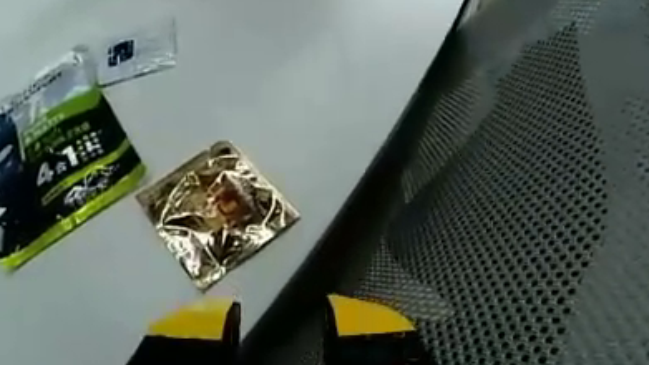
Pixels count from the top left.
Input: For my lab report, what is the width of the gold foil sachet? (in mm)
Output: around 60 mm
